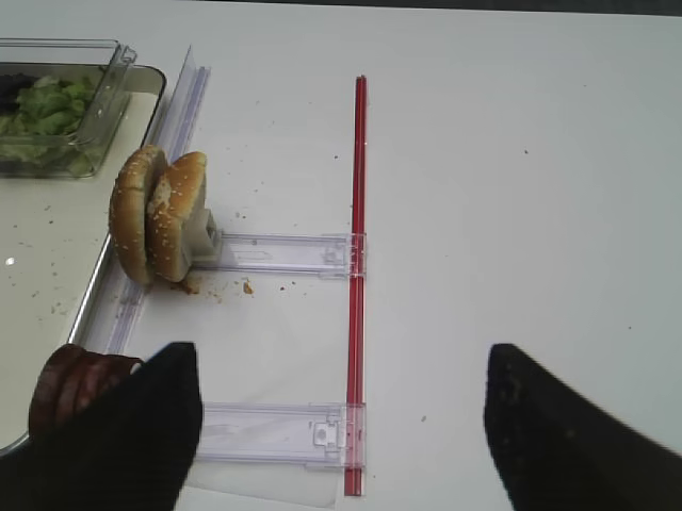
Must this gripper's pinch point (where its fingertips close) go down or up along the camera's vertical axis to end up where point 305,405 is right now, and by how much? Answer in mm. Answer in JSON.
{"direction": "down", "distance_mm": 72}

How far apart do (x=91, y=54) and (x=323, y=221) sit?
0.897 feet

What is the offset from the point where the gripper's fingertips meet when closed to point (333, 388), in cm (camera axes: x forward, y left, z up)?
(21.8, 0.7, -6.3)

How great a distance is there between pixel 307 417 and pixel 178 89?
34.6 centimetres

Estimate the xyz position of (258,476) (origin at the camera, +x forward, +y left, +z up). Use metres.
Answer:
(0.306, 0.050, -0.138)

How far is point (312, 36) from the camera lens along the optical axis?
574 mm

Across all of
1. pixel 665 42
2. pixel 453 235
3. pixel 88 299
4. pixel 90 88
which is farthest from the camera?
pixel 665 42

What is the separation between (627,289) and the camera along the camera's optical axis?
1.259 ft

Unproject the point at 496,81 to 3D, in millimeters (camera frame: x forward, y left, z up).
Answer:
(531, -154, 161)

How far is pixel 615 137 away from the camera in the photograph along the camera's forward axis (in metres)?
0.483

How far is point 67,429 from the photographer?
0.265 ft

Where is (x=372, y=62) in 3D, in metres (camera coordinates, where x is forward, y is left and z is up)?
(0.548, -0.030, 0.186)

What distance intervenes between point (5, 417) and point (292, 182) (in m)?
0.257

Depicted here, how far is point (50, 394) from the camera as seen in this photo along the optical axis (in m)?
0.270

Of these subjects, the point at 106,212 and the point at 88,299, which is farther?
the point at 106,212

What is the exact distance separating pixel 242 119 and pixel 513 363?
0.430m

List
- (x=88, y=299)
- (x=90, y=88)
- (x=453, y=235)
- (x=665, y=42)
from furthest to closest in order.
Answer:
(x=665, y=42)
(x=90, y=88)
(x=453, y=235)
(x=88, y=299)

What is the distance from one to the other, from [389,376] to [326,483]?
0.247ft

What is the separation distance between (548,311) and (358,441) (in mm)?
164

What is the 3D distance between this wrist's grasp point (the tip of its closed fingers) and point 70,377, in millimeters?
217

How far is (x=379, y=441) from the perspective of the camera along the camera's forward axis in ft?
1.038

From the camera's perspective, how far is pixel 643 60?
557mm

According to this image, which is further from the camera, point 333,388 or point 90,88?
point 90,88

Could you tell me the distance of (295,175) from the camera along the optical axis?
447mm

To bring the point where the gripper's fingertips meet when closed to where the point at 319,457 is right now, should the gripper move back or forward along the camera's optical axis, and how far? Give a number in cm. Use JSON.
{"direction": "forward", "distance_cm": 19.2}

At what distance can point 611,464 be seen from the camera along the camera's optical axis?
0.072 m

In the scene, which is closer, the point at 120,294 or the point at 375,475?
the point at 375,475
